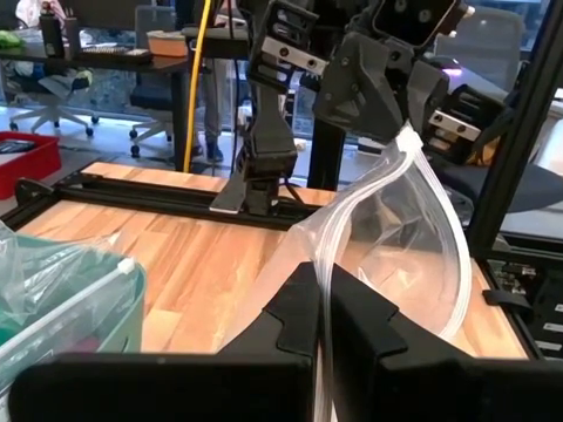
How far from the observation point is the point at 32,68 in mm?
2567

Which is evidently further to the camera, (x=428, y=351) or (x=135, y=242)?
(x=135, y=242)

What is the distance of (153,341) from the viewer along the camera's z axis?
420 millimetres

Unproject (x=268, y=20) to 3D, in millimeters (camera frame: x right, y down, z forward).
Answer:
(-9, -127, 253)

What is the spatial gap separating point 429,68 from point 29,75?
10.172ft

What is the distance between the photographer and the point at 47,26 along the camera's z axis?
1680 mm

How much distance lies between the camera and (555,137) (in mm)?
2844

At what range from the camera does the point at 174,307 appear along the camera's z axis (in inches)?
18.35

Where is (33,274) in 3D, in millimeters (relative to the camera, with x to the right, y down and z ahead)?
(-188, 48, 280)

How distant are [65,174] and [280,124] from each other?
2.237 m

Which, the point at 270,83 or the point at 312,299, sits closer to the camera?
the point at 312,299

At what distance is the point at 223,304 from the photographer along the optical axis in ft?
1.577

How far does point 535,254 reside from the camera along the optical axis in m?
0.602

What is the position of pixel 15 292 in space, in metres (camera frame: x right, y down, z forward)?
(-0.189, 0.058, 0.261)

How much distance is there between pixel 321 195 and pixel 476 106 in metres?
0.502

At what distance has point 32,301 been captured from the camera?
266 mm

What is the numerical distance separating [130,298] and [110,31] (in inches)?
112.76

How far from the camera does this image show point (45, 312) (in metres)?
0.268

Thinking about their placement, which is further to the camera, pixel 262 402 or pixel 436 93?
pixel 436 93

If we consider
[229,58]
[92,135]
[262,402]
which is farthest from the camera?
[92,135]

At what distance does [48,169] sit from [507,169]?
2495 millimetres

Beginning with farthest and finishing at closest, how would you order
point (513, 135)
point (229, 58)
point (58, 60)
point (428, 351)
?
point (58, 60), point (229, 58), point (513, 135), point (428, 351)

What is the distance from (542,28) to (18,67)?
3.088 meters
